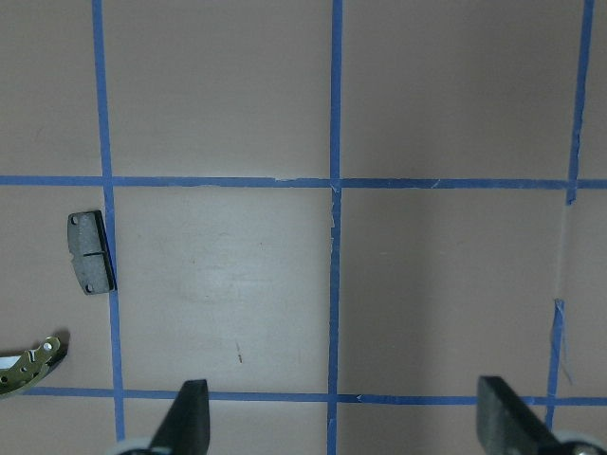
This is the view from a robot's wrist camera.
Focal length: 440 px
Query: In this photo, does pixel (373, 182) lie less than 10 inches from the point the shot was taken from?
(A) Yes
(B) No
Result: (B) No
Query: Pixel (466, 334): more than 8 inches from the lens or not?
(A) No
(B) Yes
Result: (B) Yes
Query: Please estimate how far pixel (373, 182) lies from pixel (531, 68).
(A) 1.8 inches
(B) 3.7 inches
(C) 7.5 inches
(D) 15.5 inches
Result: (C) 7.5 inches
